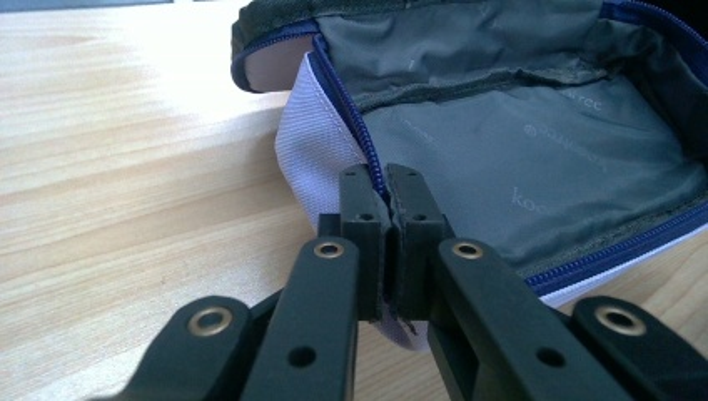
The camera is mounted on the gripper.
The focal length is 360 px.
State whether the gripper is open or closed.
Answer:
Closed on the pouch's edge
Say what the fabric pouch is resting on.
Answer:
A light wood-grain surface
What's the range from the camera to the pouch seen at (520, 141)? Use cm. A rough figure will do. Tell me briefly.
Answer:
About 17 cm.
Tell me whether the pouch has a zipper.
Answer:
Yes, the pouch has a dark blue zipper.
